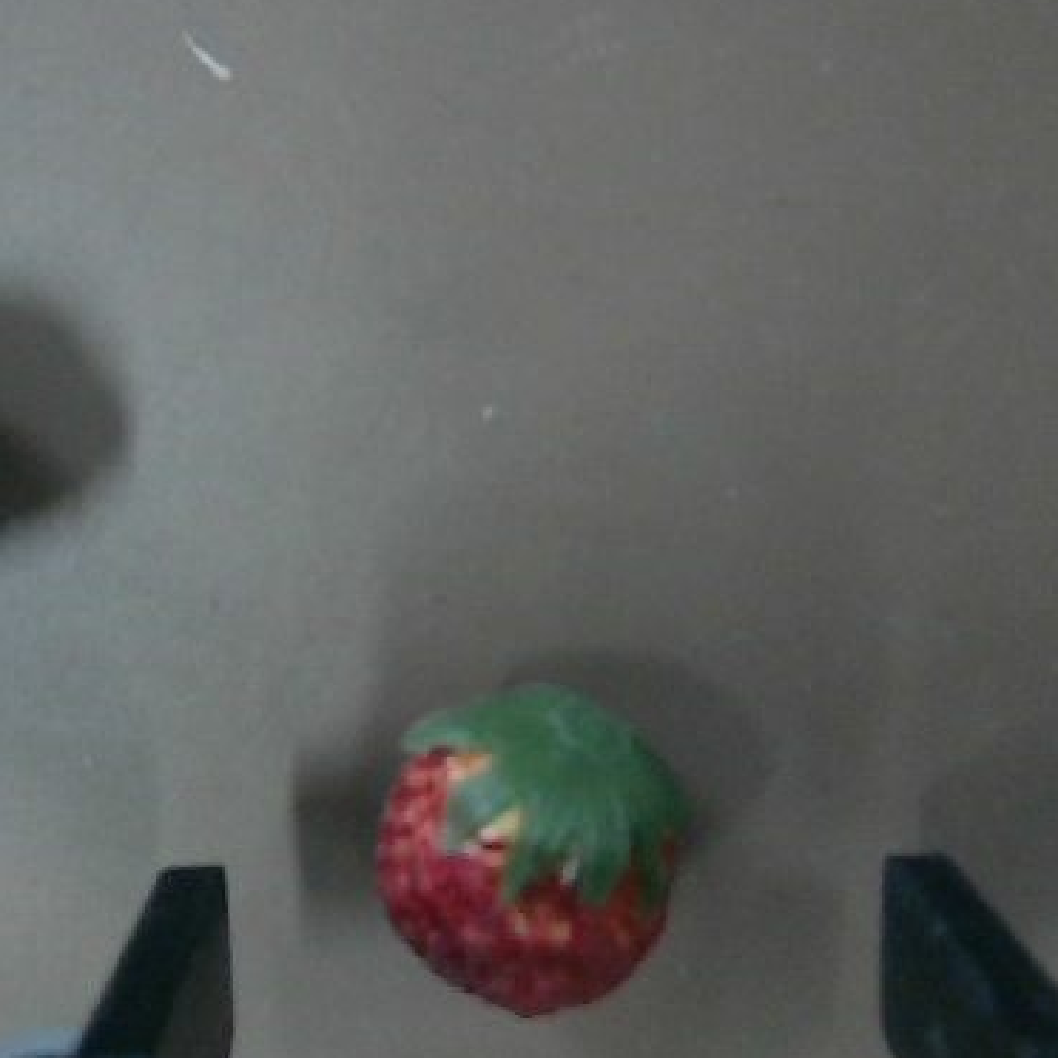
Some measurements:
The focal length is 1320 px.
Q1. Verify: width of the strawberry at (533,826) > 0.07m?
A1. no

